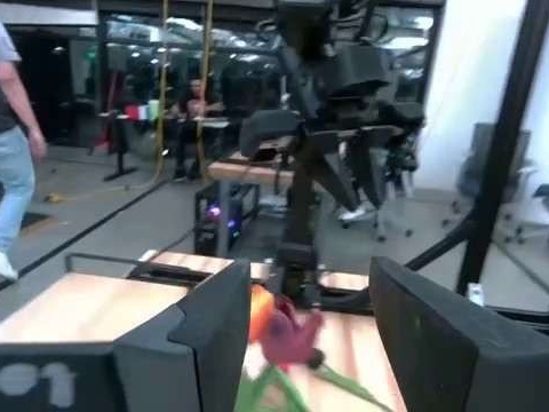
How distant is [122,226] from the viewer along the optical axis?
10.327 ft

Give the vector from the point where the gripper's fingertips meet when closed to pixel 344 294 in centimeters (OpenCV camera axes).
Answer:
(14.8, 18.1, 72.6)

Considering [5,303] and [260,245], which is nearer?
[5,303]

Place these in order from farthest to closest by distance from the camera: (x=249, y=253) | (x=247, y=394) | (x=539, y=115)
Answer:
(x=539, y=115) → (x=249, y=253) → (x=247, y=394)

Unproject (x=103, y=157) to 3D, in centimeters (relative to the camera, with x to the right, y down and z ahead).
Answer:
(-233.5, -66.4, 508.7)

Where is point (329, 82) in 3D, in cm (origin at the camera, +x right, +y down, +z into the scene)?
(5.1, -11.2, 33.7)

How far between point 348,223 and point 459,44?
230.4 cm

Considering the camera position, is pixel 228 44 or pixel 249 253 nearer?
pixel 249 253

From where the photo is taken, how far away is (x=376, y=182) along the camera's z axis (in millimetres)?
356

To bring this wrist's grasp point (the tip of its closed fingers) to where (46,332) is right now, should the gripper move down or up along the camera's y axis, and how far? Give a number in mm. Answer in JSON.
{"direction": "down", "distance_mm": 135}

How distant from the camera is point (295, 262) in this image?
0.788 metres

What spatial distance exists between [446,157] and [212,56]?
2942mm

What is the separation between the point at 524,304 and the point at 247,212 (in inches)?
81.77

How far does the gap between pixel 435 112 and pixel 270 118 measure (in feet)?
14.051

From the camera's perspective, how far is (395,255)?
3012mm

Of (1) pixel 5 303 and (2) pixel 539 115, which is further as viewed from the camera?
(2) pixel 539 115

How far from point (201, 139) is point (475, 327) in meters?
4.071

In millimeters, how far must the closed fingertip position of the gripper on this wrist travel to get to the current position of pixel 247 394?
194

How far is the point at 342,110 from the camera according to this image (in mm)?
351

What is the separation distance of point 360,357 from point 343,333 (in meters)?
0.070

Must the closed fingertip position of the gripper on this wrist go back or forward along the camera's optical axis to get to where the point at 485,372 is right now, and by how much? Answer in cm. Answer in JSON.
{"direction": "back", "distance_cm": 5.3}

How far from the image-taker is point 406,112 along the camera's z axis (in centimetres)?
37.5

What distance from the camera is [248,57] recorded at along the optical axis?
4.319 metres

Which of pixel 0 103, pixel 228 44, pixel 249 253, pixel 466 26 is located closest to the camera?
pixel 0 103

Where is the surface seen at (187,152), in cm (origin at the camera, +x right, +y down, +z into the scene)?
(-98.3, -59.8, 419.6)

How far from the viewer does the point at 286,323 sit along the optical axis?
0.820 ft

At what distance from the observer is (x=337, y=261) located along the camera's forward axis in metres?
2.808
